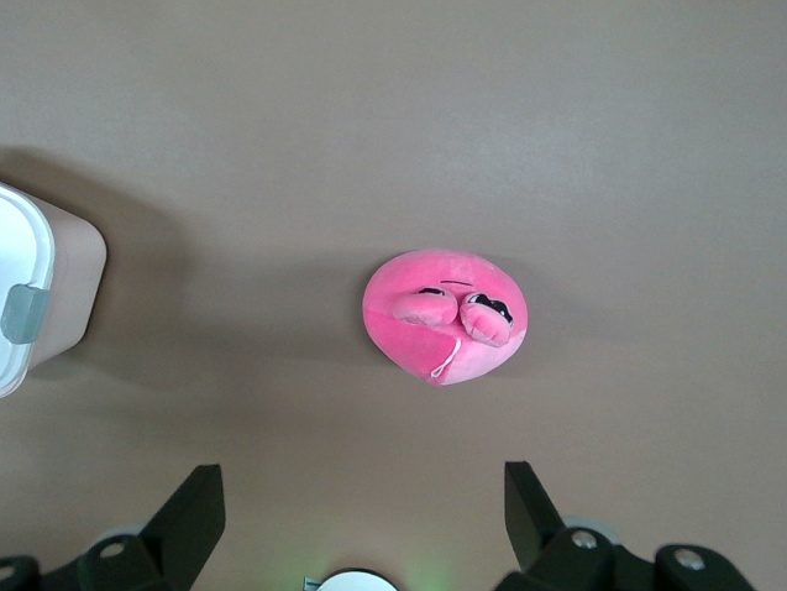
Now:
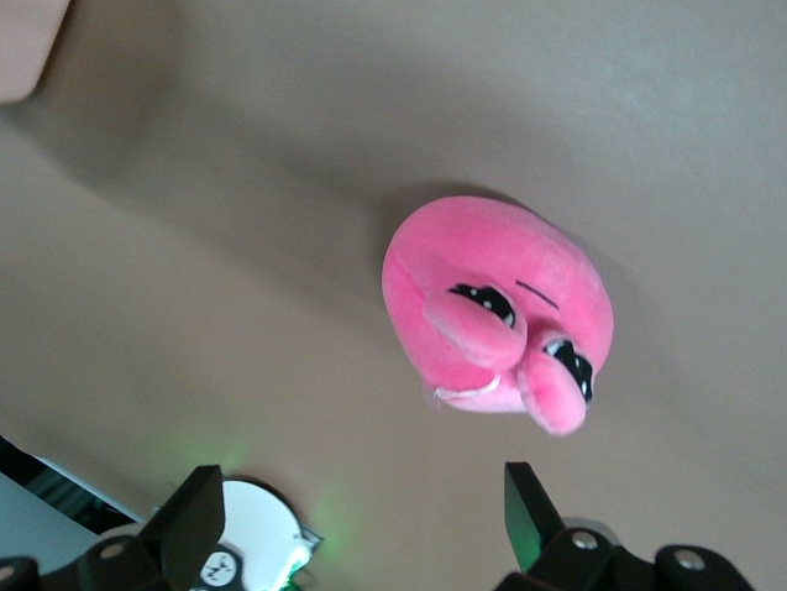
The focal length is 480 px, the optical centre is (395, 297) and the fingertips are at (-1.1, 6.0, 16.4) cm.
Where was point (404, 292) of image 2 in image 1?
[382, 324]
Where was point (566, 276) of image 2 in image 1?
[468, 267]
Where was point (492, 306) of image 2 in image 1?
[428, 291]
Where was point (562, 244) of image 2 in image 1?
[459, 254]
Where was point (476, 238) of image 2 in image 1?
[407, 270]
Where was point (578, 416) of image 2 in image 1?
[507, 328]
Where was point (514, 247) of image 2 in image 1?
[431, 265]
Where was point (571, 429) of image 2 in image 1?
[508, 339]
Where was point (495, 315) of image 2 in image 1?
[431, 294]
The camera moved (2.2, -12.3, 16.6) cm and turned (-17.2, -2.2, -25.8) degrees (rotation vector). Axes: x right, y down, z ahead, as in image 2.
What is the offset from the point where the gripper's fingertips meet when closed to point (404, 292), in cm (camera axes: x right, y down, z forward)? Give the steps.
Same point in image 1: (382, 324)
Lens distortion: small
Corrected for the turn = (382, 324) rotated by (17.2, 2.2, 25.8) degrees = (422, 178)
Parallax in y = 178 - 292 = -114 px
Pixels from centre = 178 - 297 = -119 px
Depth = (focal length × move down - pixels from centre × move ahead) / parallax = (480 × (-12.3) - (-119) × 16.6) / (-114) = (-5904 - (-1975.4)) / (-114) = -3928.6 / (-114) = 34.5 cm
Right of the camera = (x - centre x) × depth / focal length = (404 - 395) × 34.5 / 480 = 0.6 cm
Down from the camera = (y - centre y) × depth / focal length = (292 - 297) × 34.5 / 480 = -0.4 cm
From the fingertips = (right, down, depth) - fingertips = (0.6, -0.4, 34.5) - (-1.1, 6.0, 16.4) = (1.7, -6.4, 18.1) cm
Between the fingers? no
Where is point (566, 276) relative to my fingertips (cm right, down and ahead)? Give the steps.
Same point in image 1: (468, 267)
Lens distortion: small
Corrected for the turn = (468, 267) rotated by (17.2, 2.2, 25.8) degrees = (531, 162)
Parallax in y = 162 - 276 = -114 px
Pixels from centre = 162 - 297 = -135 px
Depth = (focal length × move down - pixels from centre × move ahead) / parallax = (480 × (-12.3) - (-135) × 16.6) / (-114) = (-5904 - (-2241)) / (-114) = -3663 / (-114) = 32.1 cm
Right of the camera = (x - centre x) × depth / focal length = (566 - 395) × 32.1 / 480 = 11.4 cm
Down from the camera = (y - centre y) × depth / focal length = (276 - 297) × 32.1 / 480 = -1.4 cm
From the fingertips = (right, down, depth) - fingertips = (11.4, -1.4, 32.1) - (-1.1, 6.0, 16.4) = (12.5, -7.4, 15.7) cm
Between the fingers? no
